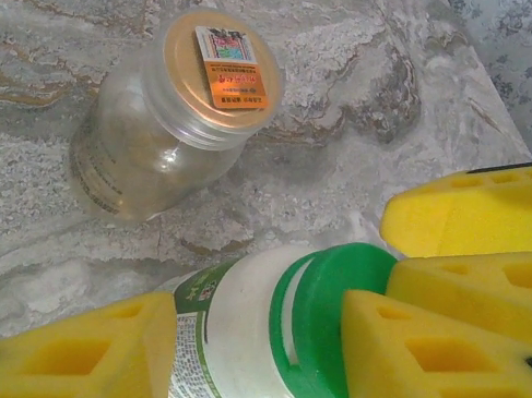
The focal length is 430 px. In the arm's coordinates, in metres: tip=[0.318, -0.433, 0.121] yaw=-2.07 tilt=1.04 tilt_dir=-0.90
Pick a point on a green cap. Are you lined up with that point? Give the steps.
Green cap: at (334, 296)
Spot straight below the gripper: (198, 325)
Gap right in the image ≈ 0.015 m
Gap up in the image ≈ 0.004 m
Image right, in the arm's axes = (cos(yaw), sin(yaw)) = (cos(-2.07), sin(-2.07)) = (-0.479, -0.878)
Image up, in the arm's axes = (-sin(yaw), cos(yaw)) = (0.878, -0.479)
Move = gap right · image right + gap up · image up = 0.015 · (-0.479, -0.878) + 0.004 · (0.878, -0.479) = (-0.004, -0.015) m
Goal = tip + move = (0.318, -0.433) + (-0.004, -0.015) = (0.314, -0.448) m
Distance to move = √((-0.004)² + (-0.015)²) = 0.016 m
Lined up (within 0.02 m)? 0.016 < 0.02, so yes
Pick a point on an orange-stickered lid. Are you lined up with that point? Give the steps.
Orange-stickered lid: at (225, 72)
Spot straight below the gripper: (198, 325)
Gap right in the image ≈ -0.010 m (as if seen from straight overhead; perspective puts the point's pixel right of the landing spot)
Gap up in the image ≈ 0.062 m
Image right, in the arm's axes = (cos(yaw), sin(yaw)) = (cos(-2.07), sin(-2.07)) = (-0.479, -0.878)
Image up, in the arm's axes = (-sin(yaw), cos(yaw)) = (0.878, -0.479)
Move = gap right · image right + gap up · image up = -0.010 · (-0.479, -0.878) + 0.062 · (0.878, -0.479) = (0.059, -0.021) m
Goal = tip + move = (0.318, -0.433) + (0.059, -0.021) = (0.377, -0.454) m
Distance to move = √(0.059² + (-0.021)²) = 0.063 m
Lined up (within 0.02 m)? 0.063 ≥ 0.02, so no
